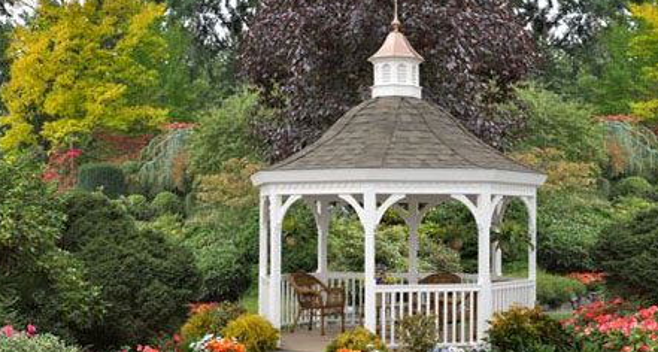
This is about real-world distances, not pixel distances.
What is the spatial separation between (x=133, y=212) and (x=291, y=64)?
18.8 feet

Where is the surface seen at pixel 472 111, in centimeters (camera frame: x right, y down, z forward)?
(249, -113, 1716)

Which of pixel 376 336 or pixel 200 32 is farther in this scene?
pixel 200 32

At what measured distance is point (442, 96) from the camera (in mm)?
17053

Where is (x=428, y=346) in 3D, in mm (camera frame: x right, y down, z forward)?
(1109, 1895, 10873)

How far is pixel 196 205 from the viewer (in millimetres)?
21095

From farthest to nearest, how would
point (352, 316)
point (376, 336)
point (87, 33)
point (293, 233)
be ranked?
1. point (87, 33)
2. point (293, 233)
3. point (352, 316)
4. point (376, 336)

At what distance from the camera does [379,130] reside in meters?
12.0

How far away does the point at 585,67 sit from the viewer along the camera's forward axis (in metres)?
23.1

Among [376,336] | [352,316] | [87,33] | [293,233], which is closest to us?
[376,336]

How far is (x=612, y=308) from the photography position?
13.1m

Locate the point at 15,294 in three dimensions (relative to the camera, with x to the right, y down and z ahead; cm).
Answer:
(-357, 135, 1116)

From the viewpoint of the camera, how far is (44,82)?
20.2 metres

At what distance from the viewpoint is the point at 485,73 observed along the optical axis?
1791cm

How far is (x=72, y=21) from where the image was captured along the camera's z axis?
65.5ft

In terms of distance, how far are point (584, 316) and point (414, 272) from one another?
236 centimetres

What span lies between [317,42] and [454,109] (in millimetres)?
2641

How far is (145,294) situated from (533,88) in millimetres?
12602

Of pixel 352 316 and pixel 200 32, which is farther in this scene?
pixel 200 32

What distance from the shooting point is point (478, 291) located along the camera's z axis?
11422 mm

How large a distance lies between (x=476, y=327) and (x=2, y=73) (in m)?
11.0

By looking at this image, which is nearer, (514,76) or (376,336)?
(376,336)

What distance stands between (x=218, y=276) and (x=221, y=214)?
7.05ft
